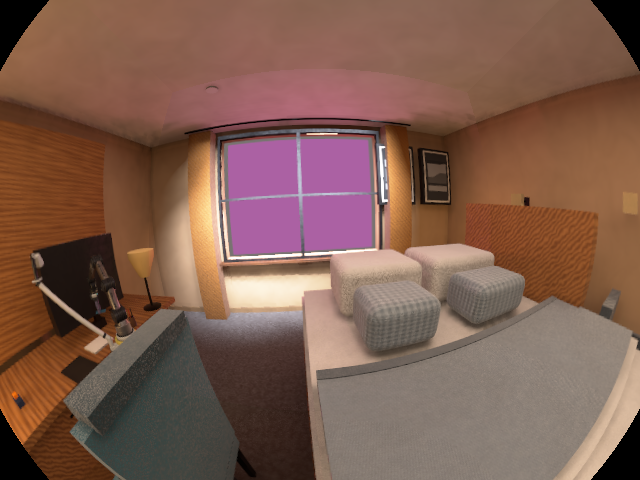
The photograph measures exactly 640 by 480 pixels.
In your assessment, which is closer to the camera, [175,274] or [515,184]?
[515,184]

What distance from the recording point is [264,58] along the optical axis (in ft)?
3.920

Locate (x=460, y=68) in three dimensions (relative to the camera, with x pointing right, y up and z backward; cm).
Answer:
(115.4, 140.9, -112.6)

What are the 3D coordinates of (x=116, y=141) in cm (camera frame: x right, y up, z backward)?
(-260.8, 126.2, -171.2)

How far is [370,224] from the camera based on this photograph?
10.567 feet

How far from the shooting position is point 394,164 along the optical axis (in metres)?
2.714

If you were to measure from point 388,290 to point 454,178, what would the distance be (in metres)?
2.879

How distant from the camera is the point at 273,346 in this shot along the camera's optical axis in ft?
7.377

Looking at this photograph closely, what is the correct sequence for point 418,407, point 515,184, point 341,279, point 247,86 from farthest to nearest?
point 515,184 > point 247,86 > point 341,279 > point 418,407

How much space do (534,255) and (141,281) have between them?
4.367m

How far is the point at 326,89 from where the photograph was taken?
177.9cm

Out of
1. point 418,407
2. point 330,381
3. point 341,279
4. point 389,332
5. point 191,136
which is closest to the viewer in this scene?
point 418,407

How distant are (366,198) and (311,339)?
2.498 metres

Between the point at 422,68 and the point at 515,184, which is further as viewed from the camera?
the point at 515,184

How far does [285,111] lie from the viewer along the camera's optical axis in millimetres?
2264

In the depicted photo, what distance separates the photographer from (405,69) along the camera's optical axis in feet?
4.366

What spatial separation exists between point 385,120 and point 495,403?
10.146 ft

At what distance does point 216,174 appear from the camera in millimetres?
2746

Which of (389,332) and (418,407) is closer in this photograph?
(418,407)

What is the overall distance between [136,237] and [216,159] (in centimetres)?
162.7

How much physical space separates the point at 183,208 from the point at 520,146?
14.673 feet

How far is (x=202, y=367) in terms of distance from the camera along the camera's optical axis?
0.607m

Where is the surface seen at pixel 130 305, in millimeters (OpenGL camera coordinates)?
(-1833, -633, -1478)
